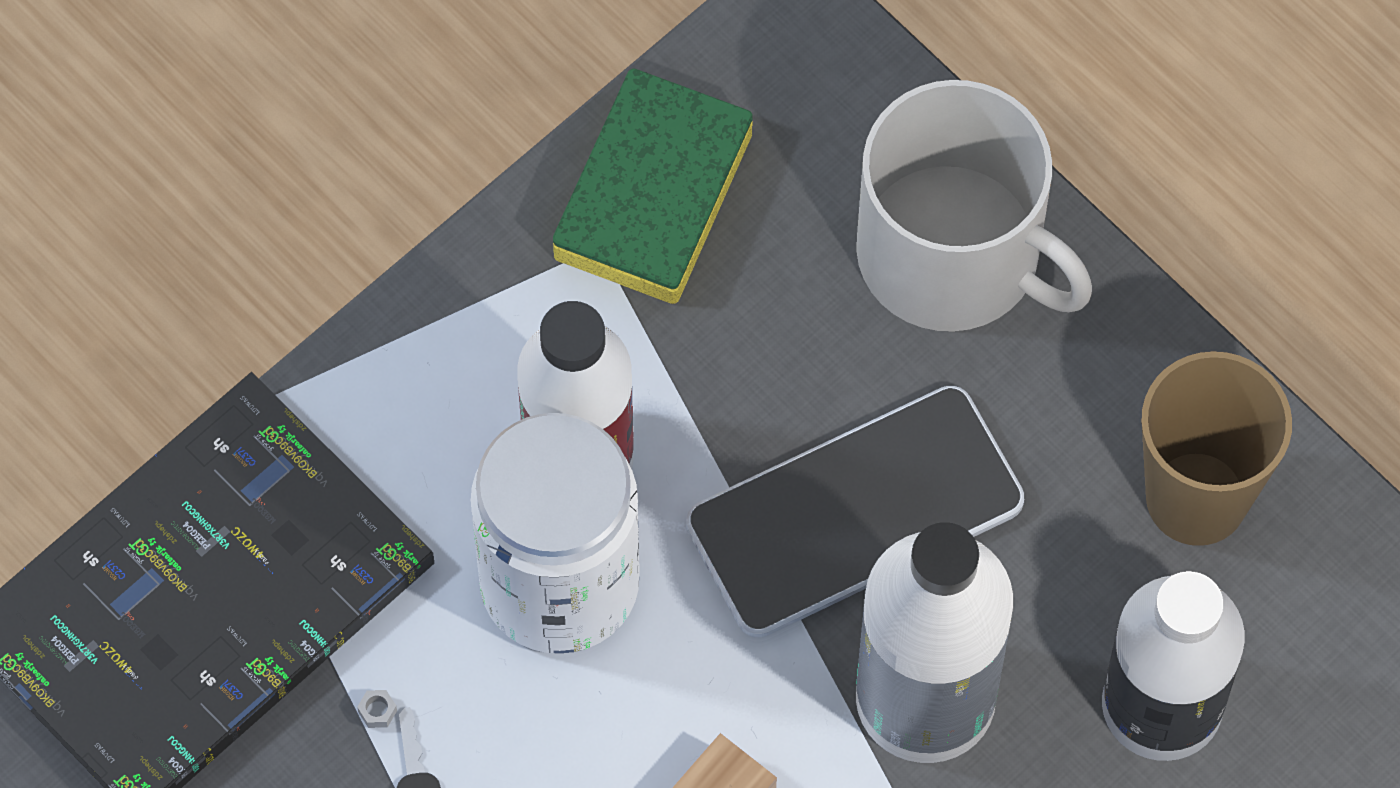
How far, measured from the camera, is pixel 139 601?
2414 millimetres

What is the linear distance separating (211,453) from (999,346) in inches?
15.32

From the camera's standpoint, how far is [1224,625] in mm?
2305

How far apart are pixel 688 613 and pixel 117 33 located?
96.5cm

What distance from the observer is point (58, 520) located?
3127mm

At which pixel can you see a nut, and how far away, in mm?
(372, 698), 2406 mm

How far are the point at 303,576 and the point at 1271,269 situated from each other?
0.965 m

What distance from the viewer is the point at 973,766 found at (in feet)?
7.879

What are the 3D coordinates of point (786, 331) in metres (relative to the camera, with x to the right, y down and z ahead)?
(0.043, -0.031, 2.486)

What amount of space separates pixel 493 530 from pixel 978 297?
29.3cm

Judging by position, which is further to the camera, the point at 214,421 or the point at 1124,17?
the point at 1124,17

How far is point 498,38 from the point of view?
3253 mm

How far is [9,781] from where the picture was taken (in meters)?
2.397

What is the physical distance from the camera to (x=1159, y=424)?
7.895 ft

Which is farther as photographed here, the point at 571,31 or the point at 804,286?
the point at 571,31

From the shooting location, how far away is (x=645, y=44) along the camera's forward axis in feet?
10.669

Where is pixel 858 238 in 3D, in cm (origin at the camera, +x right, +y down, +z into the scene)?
(7.8, -7.6, 248.3)

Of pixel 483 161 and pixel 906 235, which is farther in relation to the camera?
pixel 483 161
